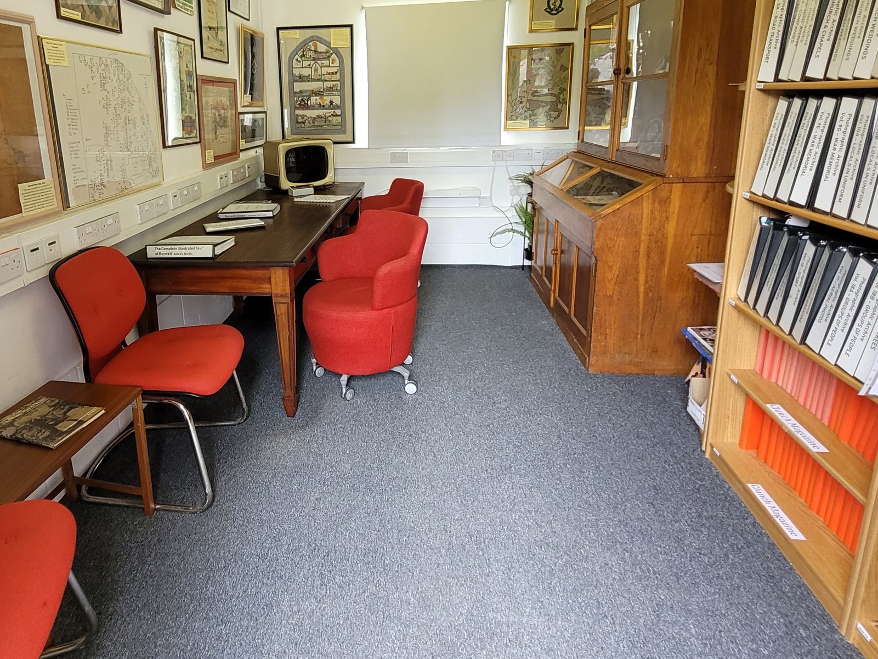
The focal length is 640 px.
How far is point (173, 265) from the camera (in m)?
2.370
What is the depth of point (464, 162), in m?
4.362
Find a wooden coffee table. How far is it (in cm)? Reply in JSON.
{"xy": [22, 461], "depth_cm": 160.2}
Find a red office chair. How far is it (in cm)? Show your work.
Position in the image: (149, 355)
Edge pixels: (76, 253), (214, 498)
Apparent span = sqrt((214 - 76)^2 + (498 - 253)^2) = 281 px
Physical span: about 91.8 cm
Distance = focal length * physical span / apparent span = 640 * 91.8 / 281 = 209.1 cm
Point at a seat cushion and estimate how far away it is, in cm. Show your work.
Position in the image: (177, 360)
Edge pixels: (95, 375), (245, 348)
Apparent span = sqrt((245 - 95)^2 + (375 - 348)^2) = 152 px
Physical span: about 50.3 cm
Distance = focal length * physical span / apparent span = 640 * 50.3 / 152 = 211.8 cm
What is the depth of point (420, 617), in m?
1.685
